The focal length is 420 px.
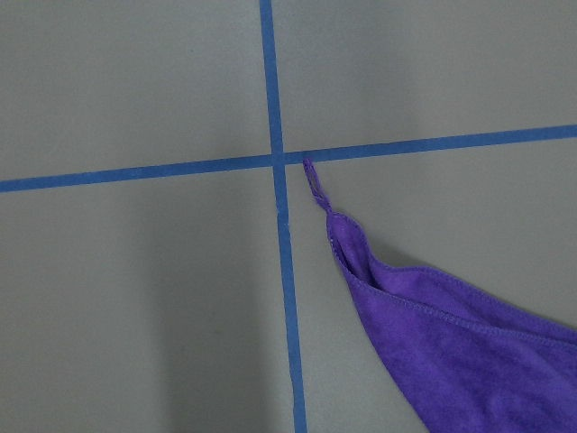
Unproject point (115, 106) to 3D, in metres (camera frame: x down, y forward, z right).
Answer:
(-0.092, 0.353, -0.147)

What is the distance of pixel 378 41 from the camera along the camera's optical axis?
339 millimetres

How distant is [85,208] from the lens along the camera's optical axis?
0.35m

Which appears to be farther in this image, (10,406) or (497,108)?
(10,406)

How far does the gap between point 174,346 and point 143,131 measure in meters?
0.18

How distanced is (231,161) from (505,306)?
0.25 meters

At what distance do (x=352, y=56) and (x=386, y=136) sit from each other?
71 mm

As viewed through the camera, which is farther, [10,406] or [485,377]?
[10,406]

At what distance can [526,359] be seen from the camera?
1.055 ft

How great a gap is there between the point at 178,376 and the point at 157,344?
0.106 feet

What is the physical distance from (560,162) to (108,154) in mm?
369

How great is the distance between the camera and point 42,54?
0.36 metres

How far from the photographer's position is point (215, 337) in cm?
34.8

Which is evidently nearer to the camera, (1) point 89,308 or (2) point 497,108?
(2) point 497,108

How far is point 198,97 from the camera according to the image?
1.143 ft

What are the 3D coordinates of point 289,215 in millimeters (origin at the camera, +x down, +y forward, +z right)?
(0, 344, 0)

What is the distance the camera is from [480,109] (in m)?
0.33

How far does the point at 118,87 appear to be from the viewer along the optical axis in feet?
1.16

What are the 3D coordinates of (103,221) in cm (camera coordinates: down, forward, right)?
(0.5, 35.4, -15.8)

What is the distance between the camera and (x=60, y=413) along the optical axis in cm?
35.7

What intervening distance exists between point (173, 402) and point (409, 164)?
0.28 meters
